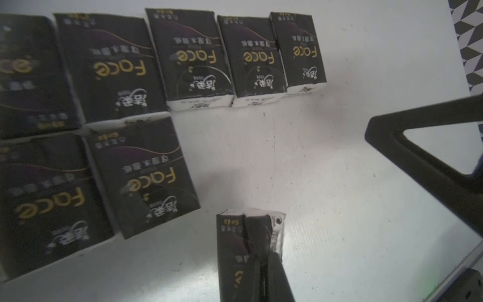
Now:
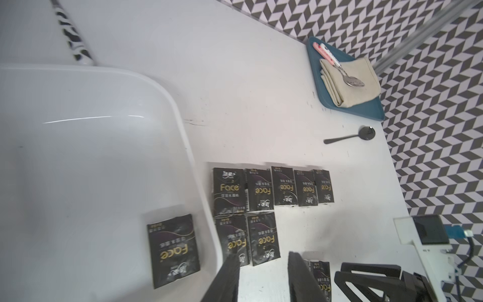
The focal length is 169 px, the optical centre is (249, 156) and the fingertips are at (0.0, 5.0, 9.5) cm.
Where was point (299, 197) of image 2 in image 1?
[238, 77]
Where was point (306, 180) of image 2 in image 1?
[252, 35]
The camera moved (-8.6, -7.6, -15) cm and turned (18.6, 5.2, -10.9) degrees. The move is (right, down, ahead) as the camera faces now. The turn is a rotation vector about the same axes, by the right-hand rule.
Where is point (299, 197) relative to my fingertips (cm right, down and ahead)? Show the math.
In image 1: (238, 77)
Lens distortion: small, but non-square pixels can throw off triangulation
Depth ≈ 30.3 cm
Right of the camera ≈ 9.0 cm
Down from the camera ≈ 6.8 cm
Offset = (right, down, depth) - fingertips = (9.0, 6.8, 30.3) - (0.0, 5.0, 9.5) = (9.0, 1.8, 20.8) cm
Between the fingers? no
